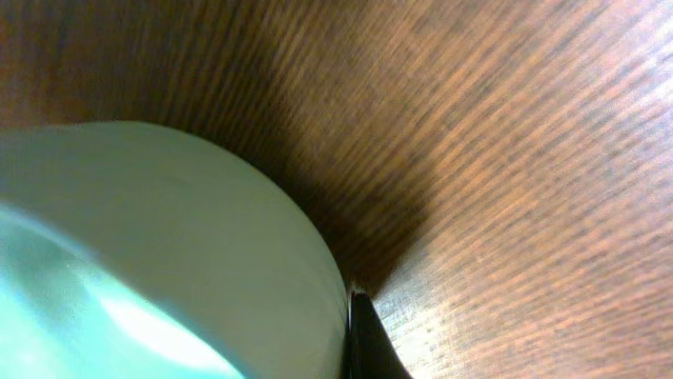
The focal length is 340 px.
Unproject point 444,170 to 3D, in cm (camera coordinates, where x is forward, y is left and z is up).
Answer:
(7.1, -2.3, 0.4)

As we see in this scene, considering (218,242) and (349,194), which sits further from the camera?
(349,194)

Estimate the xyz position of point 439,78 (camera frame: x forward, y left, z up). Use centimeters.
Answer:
(6.3, -1.9, 2.0)

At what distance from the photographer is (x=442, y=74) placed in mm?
62

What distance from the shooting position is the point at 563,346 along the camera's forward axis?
8.4 centimetres

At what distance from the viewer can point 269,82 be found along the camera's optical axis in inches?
2.93

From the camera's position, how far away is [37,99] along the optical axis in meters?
0.103

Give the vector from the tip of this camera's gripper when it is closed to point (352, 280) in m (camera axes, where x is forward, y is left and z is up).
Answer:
(0.002, -0.006, 0.009)

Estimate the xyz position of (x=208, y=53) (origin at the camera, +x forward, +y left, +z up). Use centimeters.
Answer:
(7.6, 2.8, 3.0)

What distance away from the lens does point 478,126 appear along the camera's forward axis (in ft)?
0.212

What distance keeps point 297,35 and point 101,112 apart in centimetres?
6.6

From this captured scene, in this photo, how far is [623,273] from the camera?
0.228ft

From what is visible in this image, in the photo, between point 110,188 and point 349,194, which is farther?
point 349,194

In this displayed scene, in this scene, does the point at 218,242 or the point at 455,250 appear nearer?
the point at 218,242

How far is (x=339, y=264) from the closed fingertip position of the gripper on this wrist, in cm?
1.4

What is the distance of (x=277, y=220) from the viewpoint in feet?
0.231

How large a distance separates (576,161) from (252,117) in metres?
0.067

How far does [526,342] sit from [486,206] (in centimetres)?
4.3

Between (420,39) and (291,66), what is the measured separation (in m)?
0.026

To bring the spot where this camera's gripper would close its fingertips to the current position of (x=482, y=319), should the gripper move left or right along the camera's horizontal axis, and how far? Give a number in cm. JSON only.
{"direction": "right", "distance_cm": 3.9}

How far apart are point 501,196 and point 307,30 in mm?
51

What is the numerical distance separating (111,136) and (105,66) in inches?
1.36

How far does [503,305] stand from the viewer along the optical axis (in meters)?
0.084

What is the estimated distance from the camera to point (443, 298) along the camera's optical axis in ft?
0.293
